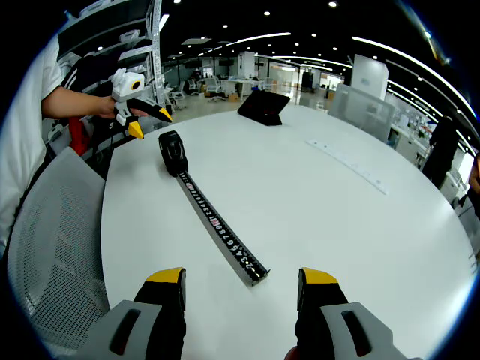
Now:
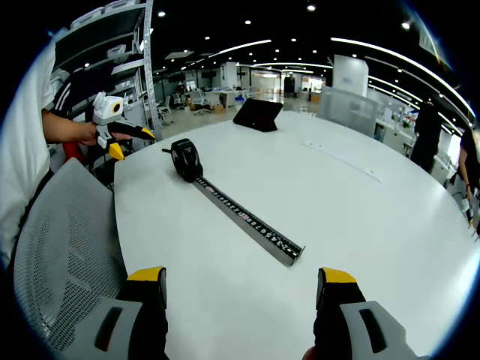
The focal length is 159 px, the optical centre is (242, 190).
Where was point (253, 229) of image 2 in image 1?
[220, 238]
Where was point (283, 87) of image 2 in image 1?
[301, 81]
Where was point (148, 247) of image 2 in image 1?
[122, 241]
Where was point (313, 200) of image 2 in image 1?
[301, 211]
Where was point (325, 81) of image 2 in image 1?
[343, 79]
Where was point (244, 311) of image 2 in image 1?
[194, 322]
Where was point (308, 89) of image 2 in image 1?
[326, 86]
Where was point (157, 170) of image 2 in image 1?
[148, 161]
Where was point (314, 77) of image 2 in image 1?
[333, 75]
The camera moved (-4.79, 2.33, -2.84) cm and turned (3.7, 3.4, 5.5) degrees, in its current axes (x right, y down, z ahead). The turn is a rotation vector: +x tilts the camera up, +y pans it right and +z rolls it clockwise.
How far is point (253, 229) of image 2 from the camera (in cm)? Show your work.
Same point in image 1: (220, 238)
Lens distortion: small
With the camera's turn undone = (220, 238) rotated by (-3.7, -3.4, -5.5) degrees = (215, 252)
Parallax in x = 215 - 253 = -38 px
Pixels from centre = 215 - 242 = -27 px
Depth = (focal length * move right - pixels from centre * move ahead) / parallax = (159 * (-4.79) - (-27) * (-2.84)) / (-38) = (-761.61 - 76.68) / (-38) = -838.29 / (-38) = 22.1 cm
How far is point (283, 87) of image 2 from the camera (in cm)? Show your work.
Same point in image 1: (301, 81)
Lens distortion: too large to triangulate
Depth: about 487.5 cm
